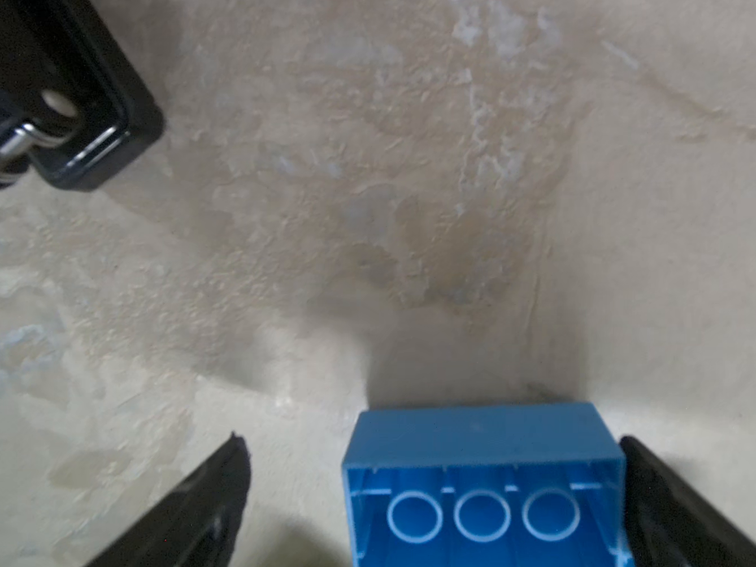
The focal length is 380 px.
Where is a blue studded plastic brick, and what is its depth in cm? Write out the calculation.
Location: (487, 493)
Opposite edges: (347, 504), (623, 494)
Size in the image = sqrt((623 - 347)^2 + (504 - 494)^2) = 276 px
Actual size ≈ 6.3 cm
Depth = focal length * actual size / size in the image = 380 * 6.3 / 276 = 8.7 cm
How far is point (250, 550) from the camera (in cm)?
12.1
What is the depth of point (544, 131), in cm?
9.5
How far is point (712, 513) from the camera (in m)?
0.07
